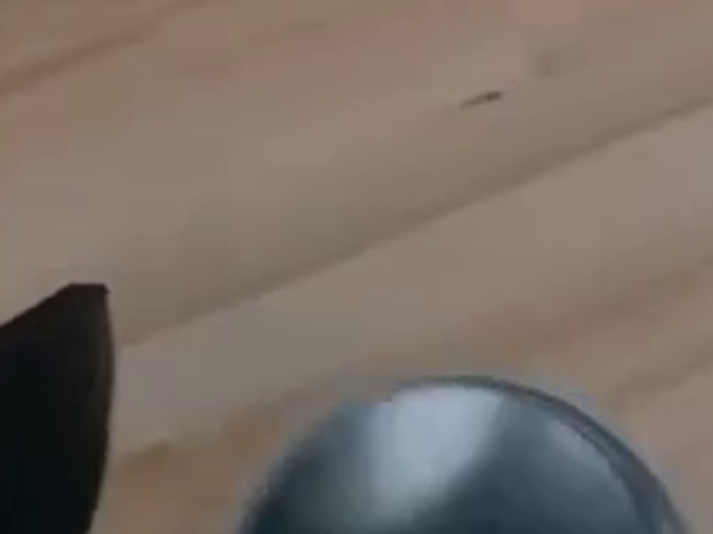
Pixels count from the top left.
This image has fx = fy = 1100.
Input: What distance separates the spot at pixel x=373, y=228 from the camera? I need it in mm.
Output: Its depth is about 258mm.
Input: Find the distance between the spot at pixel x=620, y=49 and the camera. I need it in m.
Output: Close to 0.270m.
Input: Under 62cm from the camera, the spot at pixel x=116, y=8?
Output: Yes.
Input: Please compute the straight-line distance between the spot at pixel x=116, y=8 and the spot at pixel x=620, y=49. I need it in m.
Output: Around 0.125m.
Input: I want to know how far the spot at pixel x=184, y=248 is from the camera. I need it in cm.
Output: The spot at pixel x=184, y=248 sits about 25.4cm away.
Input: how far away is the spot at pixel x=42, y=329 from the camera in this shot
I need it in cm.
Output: Estimated at 9.2cm.
